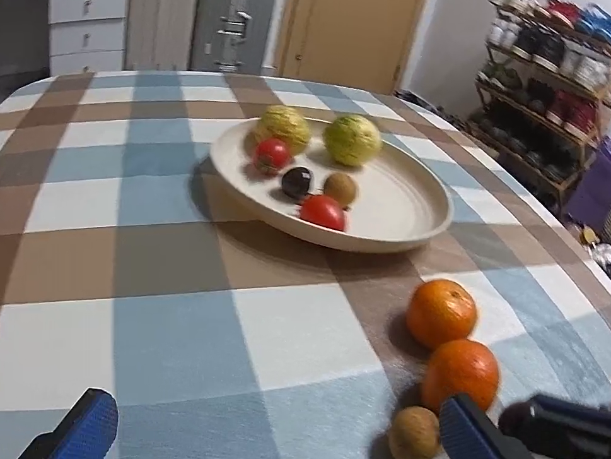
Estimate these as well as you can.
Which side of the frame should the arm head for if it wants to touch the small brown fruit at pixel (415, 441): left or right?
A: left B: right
B
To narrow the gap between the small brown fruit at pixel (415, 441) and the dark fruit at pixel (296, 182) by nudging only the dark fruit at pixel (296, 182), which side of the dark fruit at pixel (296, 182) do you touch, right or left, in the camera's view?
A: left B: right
A
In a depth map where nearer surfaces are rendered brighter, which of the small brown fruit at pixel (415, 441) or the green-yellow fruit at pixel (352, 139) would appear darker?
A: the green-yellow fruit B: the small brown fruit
A
